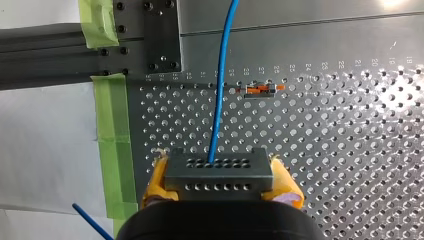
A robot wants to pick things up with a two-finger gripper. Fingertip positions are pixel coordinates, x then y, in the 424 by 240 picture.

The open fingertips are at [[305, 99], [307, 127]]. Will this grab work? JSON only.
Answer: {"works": false, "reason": "misses"}

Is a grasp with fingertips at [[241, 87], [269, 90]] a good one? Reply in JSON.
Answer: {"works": false, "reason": "finger_hits_object"}

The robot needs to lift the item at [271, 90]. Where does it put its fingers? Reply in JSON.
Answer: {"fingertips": [[261, 72], [261, 104]]}

